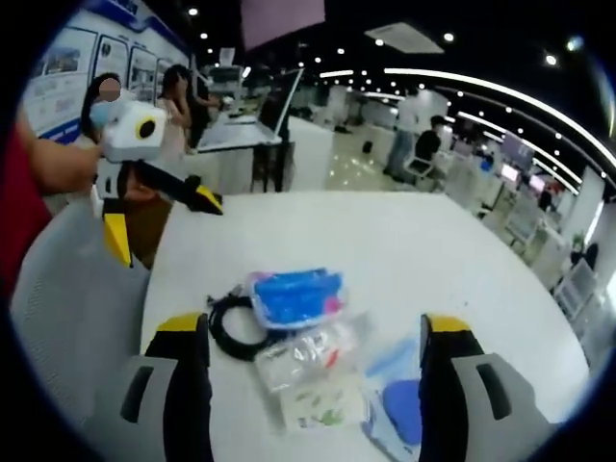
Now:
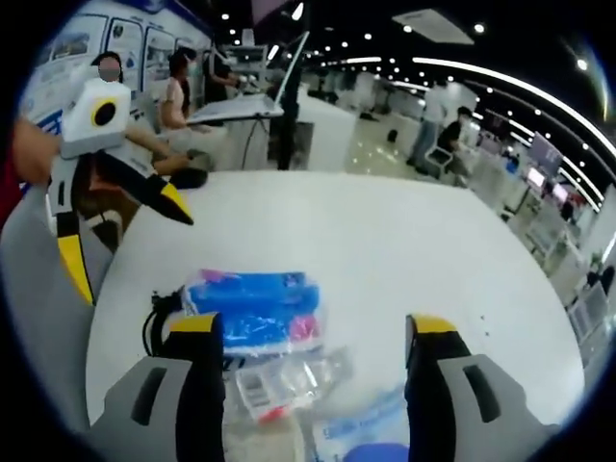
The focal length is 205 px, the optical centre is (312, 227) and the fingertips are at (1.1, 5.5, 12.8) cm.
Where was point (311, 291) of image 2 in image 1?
[337, 276]
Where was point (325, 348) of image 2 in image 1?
[352, 315]
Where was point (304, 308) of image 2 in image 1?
[332, 289]
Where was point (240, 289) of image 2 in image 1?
[283, 282]
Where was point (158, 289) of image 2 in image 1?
[210, 293]
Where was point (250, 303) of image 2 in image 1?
[293, 291]
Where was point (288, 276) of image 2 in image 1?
[313, 272]
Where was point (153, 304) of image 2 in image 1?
[210, 306]
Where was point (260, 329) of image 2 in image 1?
[302, 308]
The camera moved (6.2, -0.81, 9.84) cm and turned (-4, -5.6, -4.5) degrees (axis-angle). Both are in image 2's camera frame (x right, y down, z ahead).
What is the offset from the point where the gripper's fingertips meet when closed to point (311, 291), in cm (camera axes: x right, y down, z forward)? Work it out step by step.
Match in image 1: (337, 276)
Lens distortion: small
With the camera's turn undone = (337, 276) rotated by (4, 5.6, 4.5) degrees = (354, 264)
Disparity in x = 354 − 311 = 43 px
Pixels from centre = 354 − 312 = 42 px
Depth = (focal length × move right − pixels from centre × move ahead) / disparity = (205 × 6.2 − 42 × 9.84) / 43 = (1271 − 413.28) / 43 = 857.72 / 43 = 19.9 cm
Right of the camera ≈ -0.1 cm
Down from the camera ≈ 6.5 cm
Offset = (right, down, depth) − fingertips = (-0.1, 6.5, 19.9) − (1.1, 5.5, 12.8) = (-1.2, 1.0, 7.1) cm
Between the fingers? no
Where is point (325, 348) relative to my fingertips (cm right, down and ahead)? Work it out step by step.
Match in image 1: (352, 315)
Lens distortion: too large to triangulate
Estimated depth ≈ 19.7 cm
Right of the camera ≈ 1.5 cm
Down from the camera ≈ 13.5 cm
Offset = (right, down, depth) − fingertips = (1.5, 13.5, 19.7) − (1.1, 5.5, 12.8) = (0.4, 8.0, 6.9) cm
Between the fingers? no
